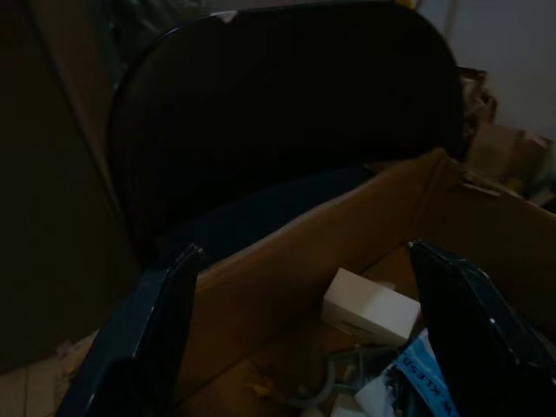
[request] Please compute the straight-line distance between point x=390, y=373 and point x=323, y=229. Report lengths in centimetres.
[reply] Approximately 15.7cm.
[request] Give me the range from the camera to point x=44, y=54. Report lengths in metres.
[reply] I'd estimate 0.435m.
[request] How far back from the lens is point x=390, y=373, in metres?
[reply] The depth is 0.351m.
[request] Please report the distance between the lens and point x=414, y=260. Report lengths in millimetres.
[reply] I'd estimate 106mm.
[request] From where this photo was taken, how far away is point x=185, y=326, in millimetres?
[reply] Approximately 91mm.
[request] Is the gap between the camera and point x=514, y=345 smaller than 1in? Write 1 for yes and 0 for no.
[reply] 0
